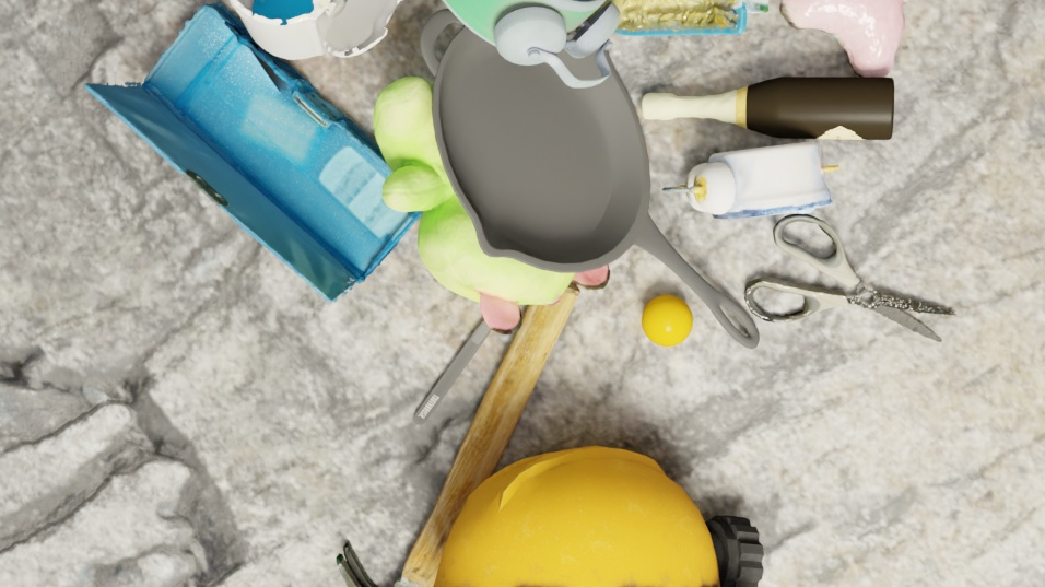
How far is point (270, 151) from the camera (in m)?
0.69
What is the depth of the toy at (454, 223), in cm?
73.5
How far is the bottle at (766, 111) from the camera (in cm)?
74.4
